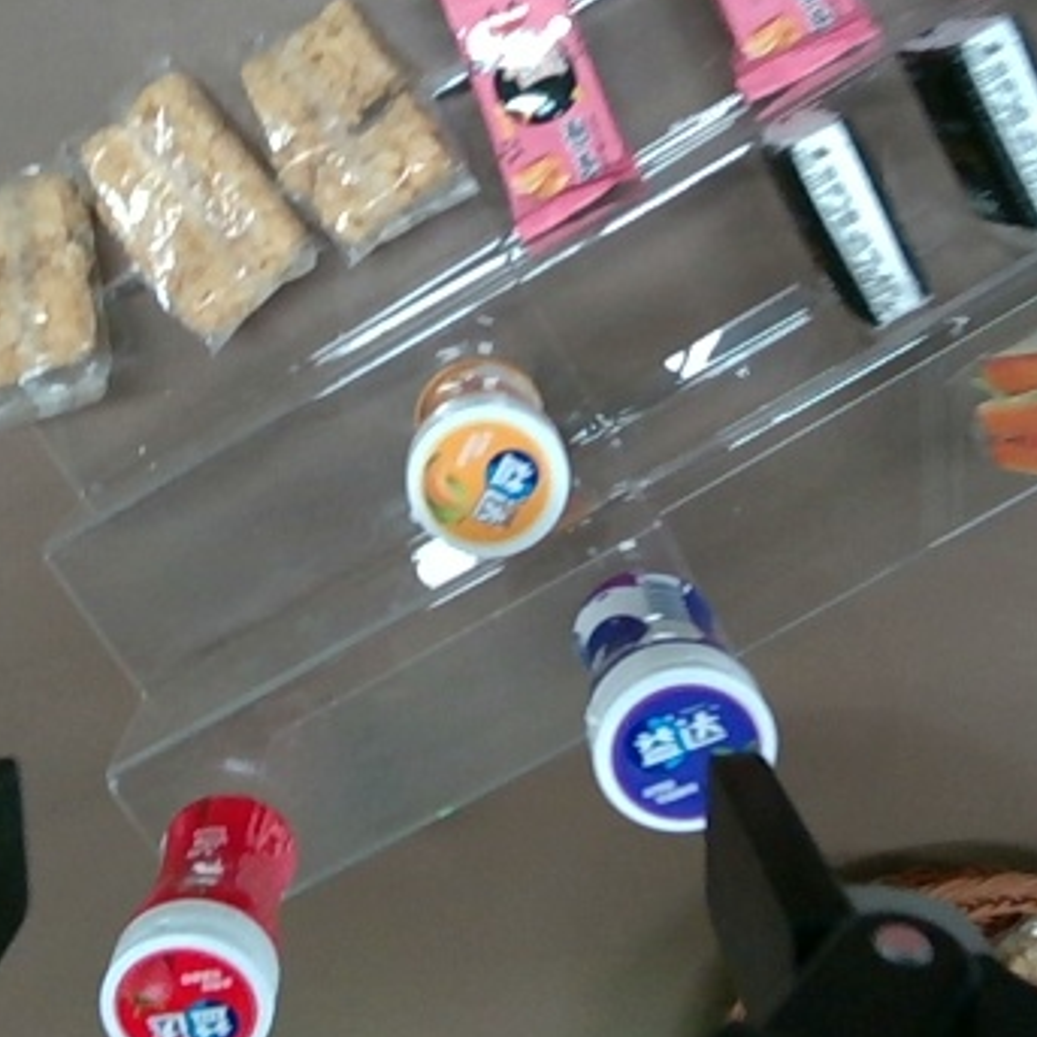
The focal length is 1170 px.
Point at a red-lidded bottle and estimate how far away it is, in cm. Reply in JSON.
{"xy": [195, 975], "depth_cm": 36.3}
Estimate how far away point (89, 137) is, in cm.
53.7
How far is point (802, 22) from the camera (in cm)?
46.3
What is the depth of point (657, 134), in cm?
53.4
